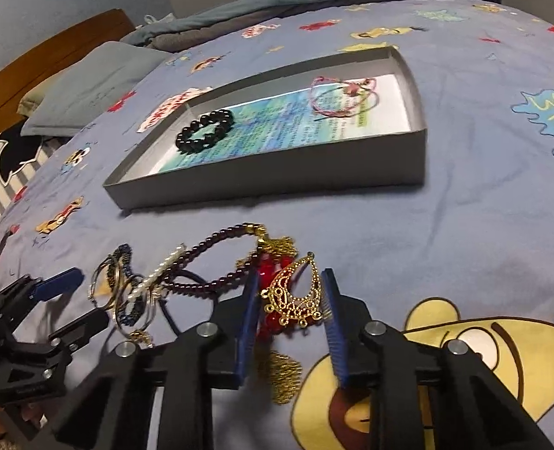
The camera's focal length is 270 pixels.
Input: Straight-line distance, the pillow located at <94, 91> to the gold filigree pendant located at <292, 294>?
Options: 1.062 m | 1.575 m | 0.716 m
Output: 1.062 m
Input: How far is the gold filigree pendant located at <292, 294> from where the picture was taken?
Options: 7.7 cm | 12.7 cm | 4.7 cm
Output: 12.7 cm
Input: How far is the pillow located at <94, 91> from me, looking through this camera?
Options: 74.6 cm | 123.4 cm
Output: 74.6 cm
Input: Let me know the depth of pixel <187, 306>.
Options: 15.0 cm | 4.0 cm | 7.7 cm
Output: 15.0 cm
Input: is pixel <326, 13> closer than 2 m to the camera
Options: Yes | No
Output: Yes
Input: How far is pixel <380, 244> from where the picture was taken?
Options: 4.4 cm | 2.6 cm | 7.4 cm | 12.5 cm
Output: 12.5 cm
